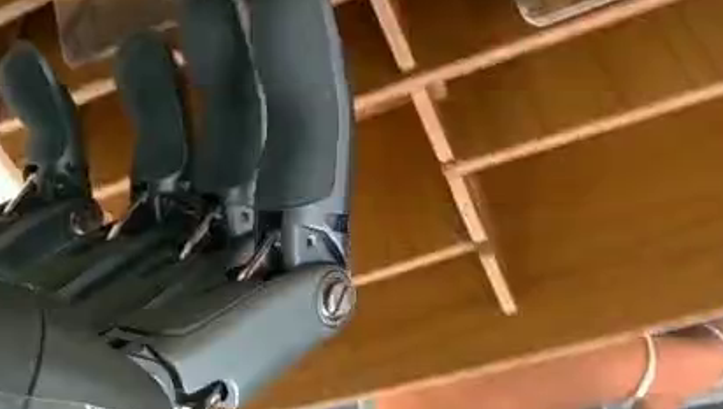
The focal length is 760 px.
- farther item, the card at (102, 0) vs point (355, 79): point (355, 79)
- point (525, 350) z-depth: 8.3 inches
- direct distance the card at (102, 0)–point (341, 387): 5.1 inches
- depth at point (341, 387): 8.8 inches
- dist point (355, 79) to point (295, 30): 2.0 inches
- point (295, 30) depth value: 5.0 inches
